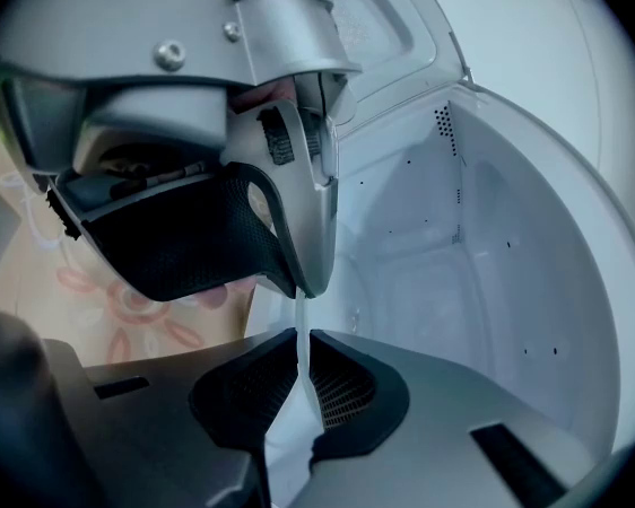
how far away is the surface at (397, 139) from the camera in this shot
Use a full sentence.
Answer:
The depth of the surface at (397, 139) is 13.7 cm.
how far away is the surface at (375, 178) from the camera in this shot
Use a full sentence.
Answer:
The depth of the surface at (375, 178) is 19.6 cm.
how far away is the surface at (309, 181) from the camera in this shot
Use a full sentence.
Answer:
The depth of the surface at (309, 181) is 8.0 cm.
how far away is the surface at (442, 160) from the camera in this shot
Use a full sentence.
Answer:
The depth of the surface at (442, 160) is 14.9 cm.
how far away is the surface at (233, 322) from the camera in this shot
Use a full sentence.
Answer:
The depth of the surface at (233, 322) is 13.9 cm.
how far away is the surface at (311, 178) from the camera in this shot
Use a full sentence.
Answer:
The depth of the surface at (311, 178) is 8.0 cm.
